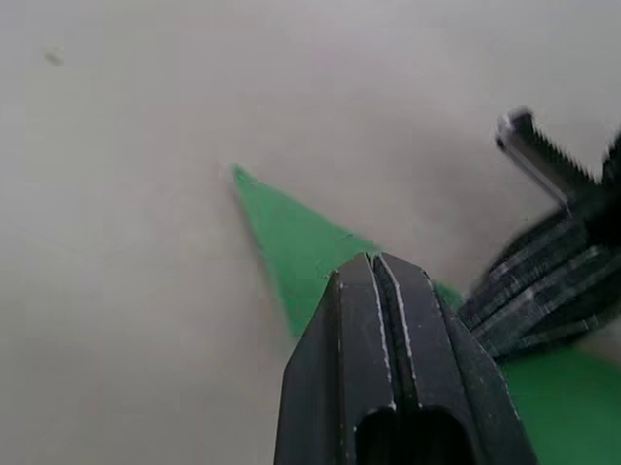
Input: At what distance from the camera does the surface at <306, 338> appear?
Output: ~7.1 cm
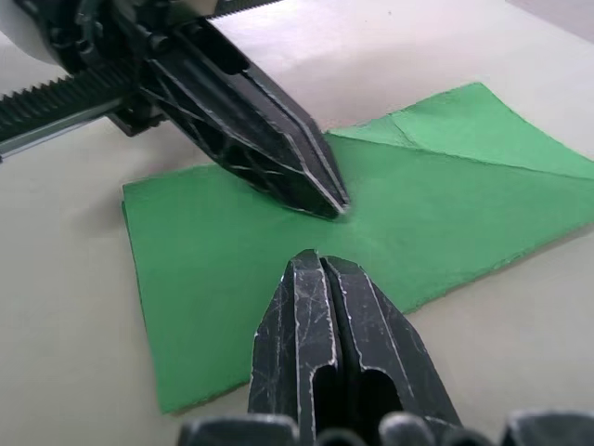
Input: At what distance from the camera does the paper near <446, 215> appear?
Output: ~11.6 cm
